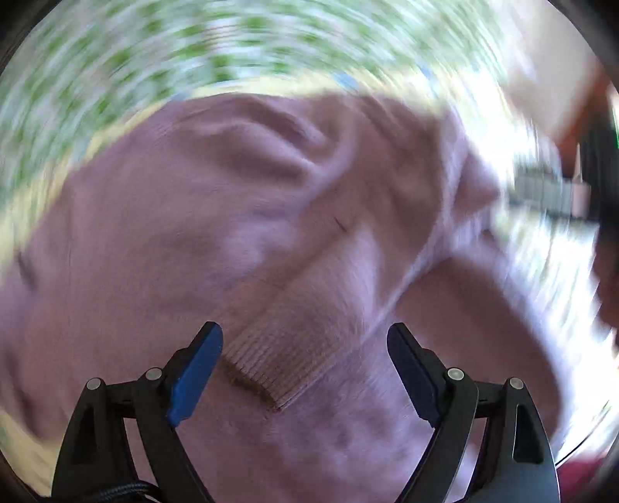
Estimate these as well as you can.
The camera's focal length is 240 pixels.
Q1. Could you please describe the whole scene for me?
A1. A mauve knitted garment lies spread out, with one sleeve folded across it so that its ribbed end points towards the camera. Beneath it is a pale fabric with a green and white pattern and a yellowish border. Two black gripper fingers reach in from the bottom of the view, and some blurry dark objects are at the right edge.

Q2. Is the camera more than 0.2 m away from the spot at (x=279, y=360)? Write 1 for yes and 0 for no.
A2. 0

Q3. How far away does the mauve knit sweater at (x=240, y=232) sit from the point where this was shot? Report lengths in metres. Leave out the unit.
A3. 0.149

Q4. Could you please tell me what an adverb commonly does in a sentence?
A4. An adverb commonly modifies a verb, an adjective or another adverb.

Q5. I'd like the distance from the camera to the spot at pixel (x=272, y=314). Report lengths in metres. Leave out the unit.
A5. 0.133

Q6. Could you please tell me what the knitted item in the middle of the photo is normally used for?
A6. Wearing as clothing

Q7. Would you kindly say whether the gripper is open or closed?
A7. It is open

